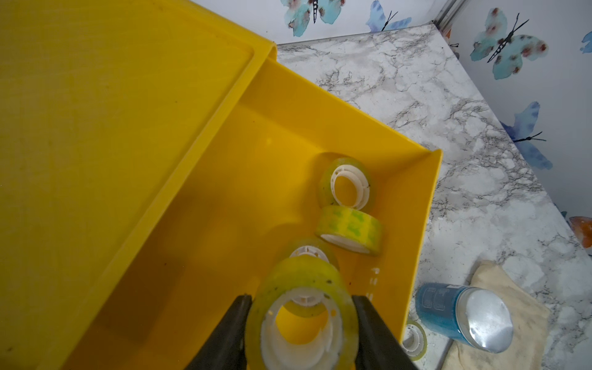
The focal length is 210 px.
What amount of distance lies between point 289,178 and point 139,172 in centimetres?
10.0

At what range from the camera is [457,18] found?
1.693 ft

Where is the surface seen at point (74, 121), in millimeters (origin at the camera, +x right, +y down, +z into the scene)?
(-102, -29, 94)

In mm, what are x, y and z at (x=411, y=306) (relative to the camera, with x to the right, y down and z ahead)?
(172, 167, 315)

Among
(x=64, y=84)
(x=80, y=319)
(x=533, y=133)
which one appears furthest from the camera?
(x=533, y=133)

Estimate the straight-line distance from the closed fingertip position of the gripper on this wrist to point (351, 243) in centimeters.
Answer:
6.1

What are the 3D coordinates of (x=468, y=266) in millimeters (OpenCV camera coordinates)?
(284, 121, 346)

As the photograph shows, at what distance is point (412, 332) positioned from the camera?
301 mm

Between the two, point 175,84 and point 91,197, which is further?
point 175,84

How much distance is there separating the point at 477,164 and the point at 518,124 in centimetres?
19.4

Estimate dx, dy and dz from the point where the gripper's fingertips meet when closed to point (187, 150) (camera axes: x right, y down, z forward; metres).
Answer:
(-0.053, -0.067, 0.004)

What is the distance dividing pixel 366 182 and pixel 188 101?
0.132m

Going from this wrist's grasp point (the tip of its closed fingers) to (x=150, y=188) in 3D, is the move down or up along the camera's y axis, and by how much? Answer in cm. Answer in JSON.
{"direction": "up", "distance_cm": 5.0}

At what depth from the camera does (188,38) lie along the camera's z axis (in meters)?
0.115

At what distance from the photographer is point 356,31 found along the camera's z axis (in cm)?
48.4

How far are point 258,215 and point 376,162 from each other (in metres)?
0.103

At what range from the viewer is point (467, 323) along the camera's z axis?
0.785 feet

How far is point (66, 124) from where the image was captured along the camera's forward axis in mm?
93

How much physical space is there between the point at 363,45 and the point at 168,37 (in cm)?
46.3

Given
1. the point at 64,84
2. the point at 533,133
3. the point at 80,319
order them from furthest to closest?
the point at 533,133 → the point at 64,84 → the point at 80,319

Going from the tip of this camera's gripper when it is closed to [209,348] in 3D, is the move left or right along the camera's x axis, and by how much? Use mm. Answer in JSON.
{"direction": "left", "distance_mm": 28}

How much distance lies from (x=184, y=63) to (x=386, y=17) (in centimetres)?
55.5

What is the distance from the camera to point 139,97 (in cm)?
10.2

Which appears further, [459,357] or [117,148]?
[459,357]

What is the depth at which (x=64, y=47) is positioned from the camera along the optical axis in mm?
102

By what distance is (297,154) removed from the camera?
176 millimetres

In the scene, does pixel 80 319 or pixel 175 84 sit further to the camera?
pixel 175 84
